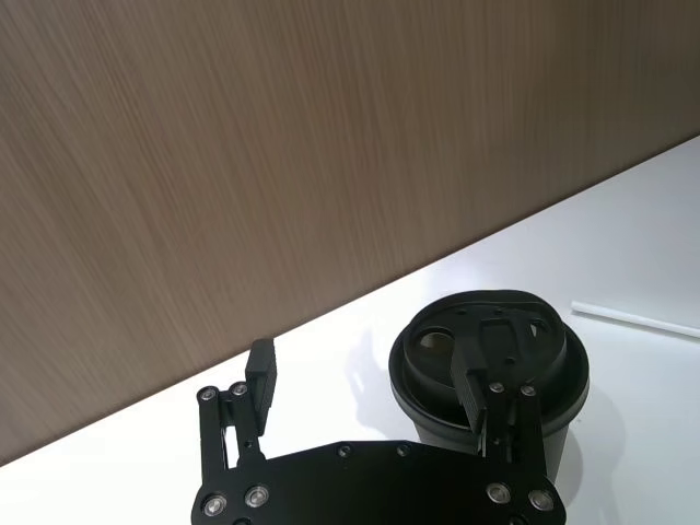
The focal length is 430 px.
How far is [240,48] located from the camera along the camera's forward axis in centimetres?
31.5

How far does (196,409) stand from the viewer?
0.36 metres

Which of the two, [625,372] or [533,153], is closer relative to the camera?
[625,372]

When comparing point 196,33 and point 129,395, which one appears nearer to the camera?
point 196,33

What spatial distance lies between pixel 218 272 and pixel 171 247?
45 mm

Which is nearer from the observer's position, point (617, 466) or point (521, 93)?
point (617, 466)

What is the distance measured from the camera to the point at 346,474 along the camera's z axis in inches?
4.55

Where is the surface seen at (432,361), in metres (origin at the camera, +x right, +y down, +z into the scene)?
(0.037, 0.043, 0.192)

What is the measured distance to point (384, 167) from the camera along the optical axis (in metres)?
0.41

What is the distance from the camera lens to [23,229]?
0.30 m

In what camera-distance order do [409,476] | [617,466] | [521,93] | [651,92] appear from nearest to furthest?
[409,476] < [617,466] < [521,93] < [651,92]

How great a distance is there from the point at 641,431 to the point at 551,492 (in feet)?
0.64

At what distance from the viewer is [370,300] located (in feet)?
1.44

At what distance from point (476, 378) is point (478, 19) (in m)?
0.36

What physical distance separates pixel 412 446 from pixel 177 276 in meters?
0.29

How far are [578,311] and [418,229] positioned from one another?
169 mm

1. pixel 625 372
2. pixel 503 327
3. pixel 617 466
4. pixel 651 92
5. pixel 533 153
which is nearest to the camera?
pixel 503 327

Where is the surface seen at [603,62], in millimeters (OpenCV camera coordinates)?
(284, -226, 476)

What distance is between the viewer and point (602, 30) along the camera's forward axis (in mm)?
458

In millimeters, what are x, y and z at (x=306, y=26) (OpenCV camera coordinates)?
(-32, -183, 329)

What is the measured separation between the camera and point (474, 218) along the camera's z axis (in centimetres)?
47.9

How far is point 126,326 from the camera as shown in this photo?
0.35m

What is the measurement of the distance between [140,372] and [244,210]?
169mm
